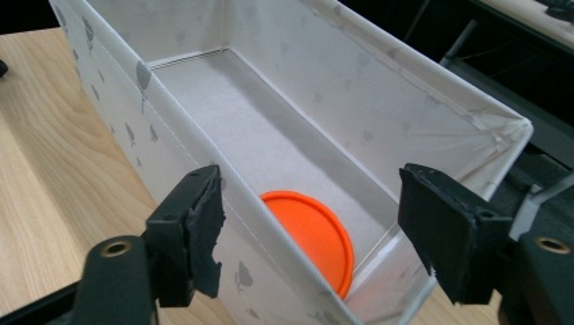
<question>Along the viewing direction, how far away is the spot at (252, 145)? Round it. Reply in plain English.</question>
<answer>I'd estimate 44 cm.</answer>
<question>Tell me how far into the scene the spot at (183, 81) sits, measured from the camera. Round it. Reply in plain English.</question>
<answer>Roughly 49 cm from the viewpoint.</answer>
<question>What's the camera's distance to the spot at (516, 77)? Round it. Reply in plain English.</question>
<answer>Somewhere near 143 cm.</answer>
<question>How far into the scene is the spot at (56, 240), counting from the camera? Round it. Reply in plain English.</question>
<answer>Looks like 30 cm.</answer>
<question>Is the spot at (394, 153) nearer the camera than the spot at (100, 52), or is it the reverse? Reply in plain English.</question>
<answer>It looks like the spot at (100, 52) is nearer.</answer>
<question>Distance of the spot at (412, 96) from the lens? Round it. Reply in plain English.</question>
<answer>Close to 36 cm.</answer>
